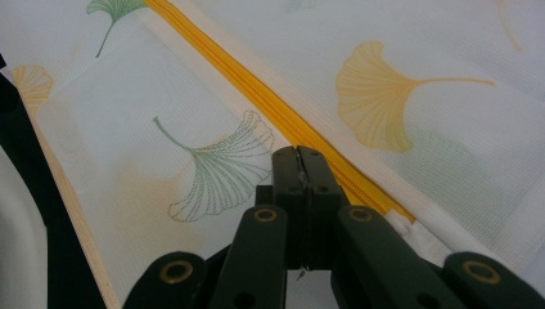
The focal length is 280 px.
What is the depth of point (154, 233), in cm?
11.0
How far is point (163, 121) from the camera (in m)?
0.130
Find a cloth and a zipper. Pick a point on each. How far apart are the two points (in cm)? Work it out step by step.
Cloth: at (193, 129), depth ~ 12.6 cm
Zipper: at (257, 97), depth ~ 12.7 cm
Gap across the image ~ 3.2 cm
Depth gap = 12.7 - 12.6 = 0.1 cm
Distance = sqrt(gap across the image**2 + depth gap**2) = sqrt(3.2**2 + 0.1**2) = 3.2 cm
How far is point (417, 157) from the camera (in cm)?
10.4
